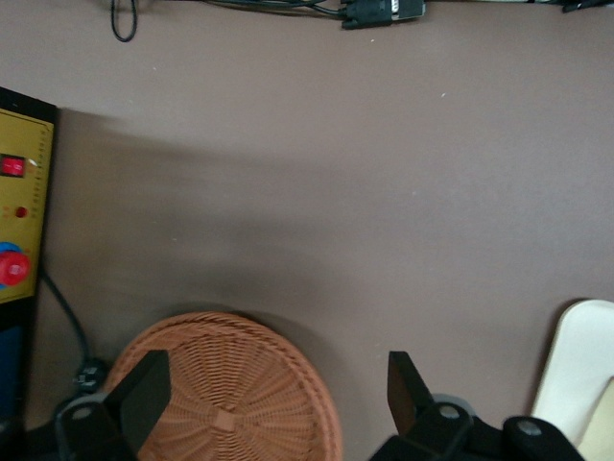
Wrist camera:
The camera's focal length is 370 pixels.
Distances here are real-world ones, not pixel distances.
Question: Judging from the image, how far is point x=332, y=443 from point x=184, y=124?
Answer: 41 centimeters.

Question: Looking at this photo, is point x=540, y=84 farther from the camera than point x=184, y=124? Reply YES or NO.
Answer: NO.

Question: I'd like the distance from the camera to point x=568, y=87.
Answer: 39 centimeters.

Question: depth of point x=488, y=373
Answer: 42 centimeters.

